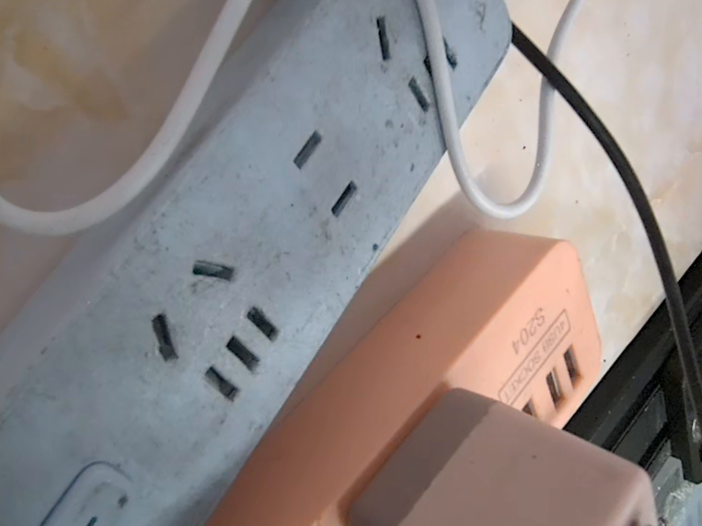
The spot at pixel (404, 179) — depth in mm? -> 133
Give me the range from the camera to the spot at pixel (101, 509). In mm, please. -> 94
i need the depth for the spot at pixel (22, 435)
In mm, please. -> 85
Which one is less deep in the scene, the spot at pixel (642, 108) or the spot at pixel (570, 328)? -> spot at pixel (570, 328)
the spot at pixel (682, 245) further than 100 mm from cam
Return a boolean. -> true
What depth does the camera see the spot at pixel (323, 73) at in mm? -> 116
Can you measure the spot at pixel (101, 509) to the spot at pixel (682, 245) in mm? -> 280
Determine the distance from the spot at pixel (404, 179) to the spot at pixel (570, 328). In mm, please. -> 76
